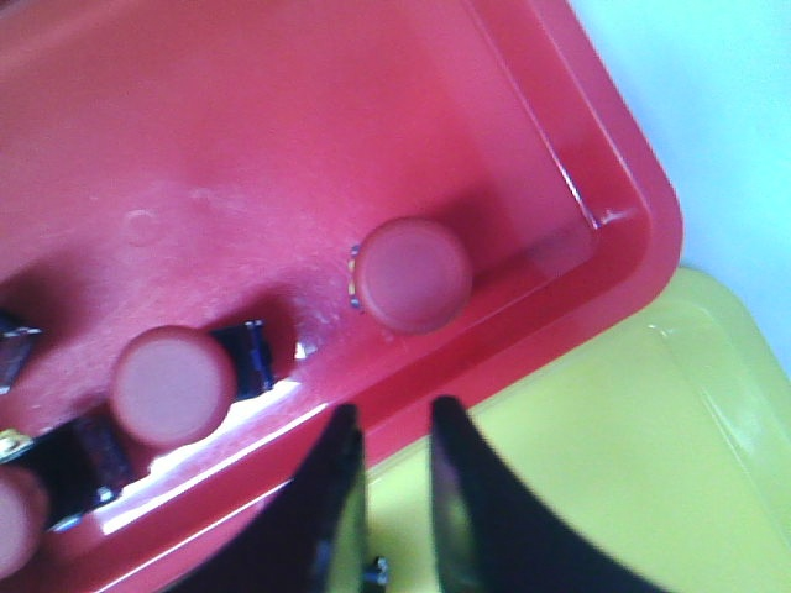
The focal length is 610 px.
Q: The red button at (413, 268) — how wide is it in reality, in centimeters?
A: Maybe 3.7 cm.
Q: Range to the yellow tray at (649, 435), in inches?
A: Roughly 10.3 in.
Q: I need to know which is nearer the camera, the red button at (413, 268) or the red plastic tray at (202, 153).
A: That's the red button.
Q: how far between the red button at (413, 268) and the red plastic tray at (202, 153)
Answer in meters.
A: That's roughly 0.123 m.
